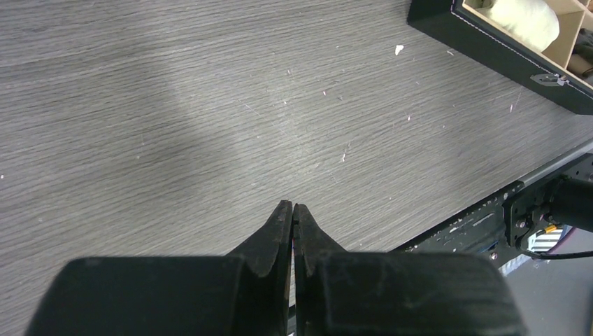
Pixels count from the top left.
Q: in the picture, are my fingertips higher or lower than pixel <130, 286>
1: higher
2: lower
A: 1
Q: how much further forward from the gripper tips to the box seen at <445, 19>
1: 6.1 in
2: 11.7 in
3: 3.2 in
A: 1
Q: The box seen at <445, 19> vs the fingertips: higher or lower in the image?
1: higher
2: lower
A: 1
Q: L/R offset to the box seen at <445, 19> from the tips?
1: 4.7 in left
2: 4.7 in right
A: 2
